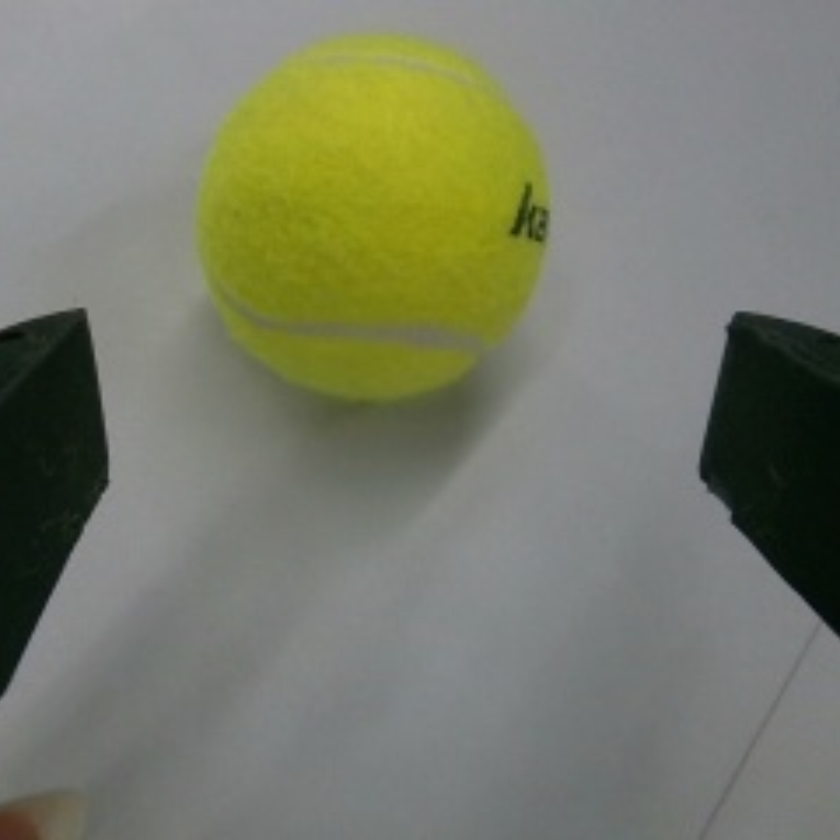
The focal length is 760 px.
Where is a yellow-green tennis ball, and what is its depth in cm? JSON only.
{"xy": [376, 180], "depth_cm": 11.6}
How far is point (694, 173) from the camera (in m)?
0.217
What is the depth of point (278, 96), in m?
0.124
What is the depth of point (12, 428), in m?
0.079
